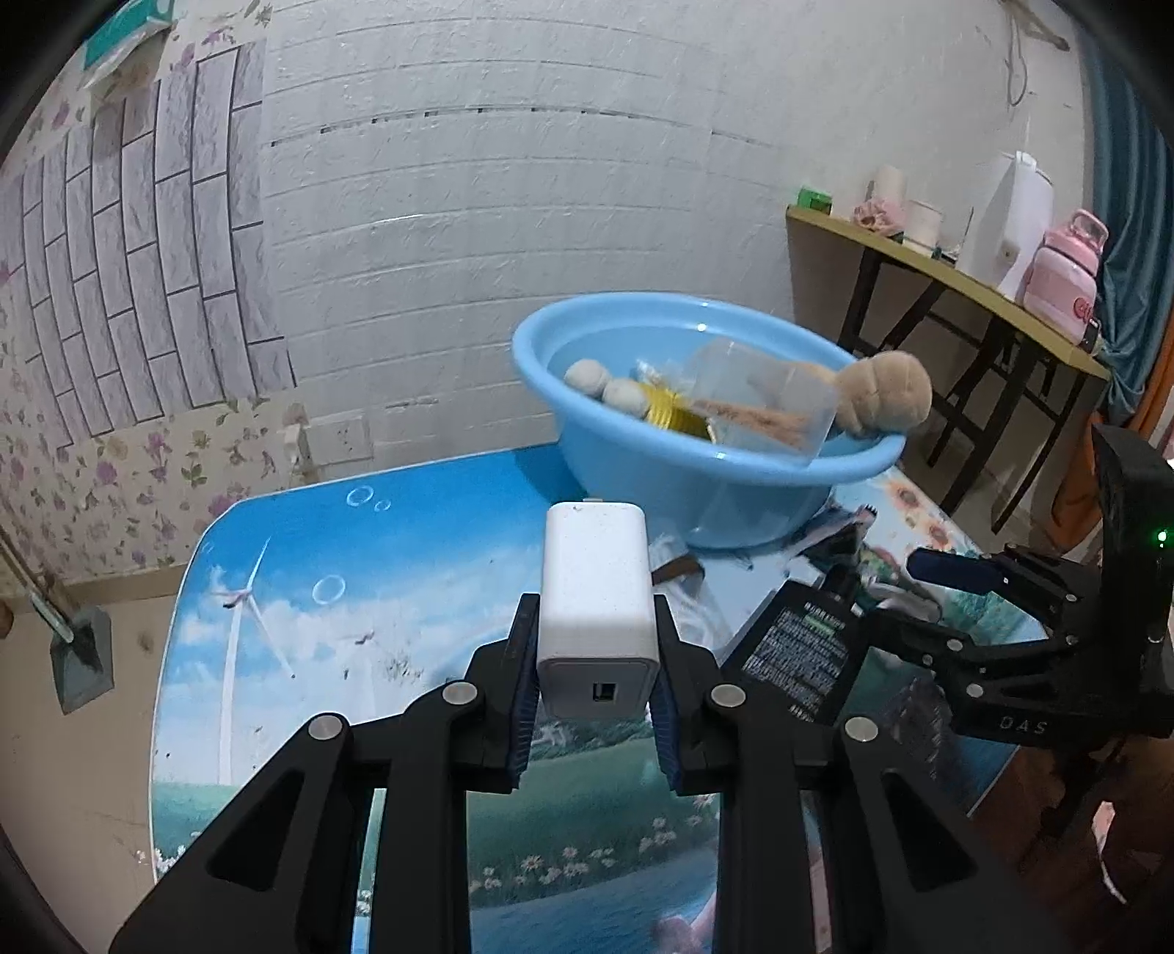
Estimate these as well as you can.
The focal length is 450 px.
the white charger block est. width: 2.4 cm
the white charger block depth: 9.2 cm
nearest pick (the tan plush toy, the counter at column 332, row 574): The tan plush toy
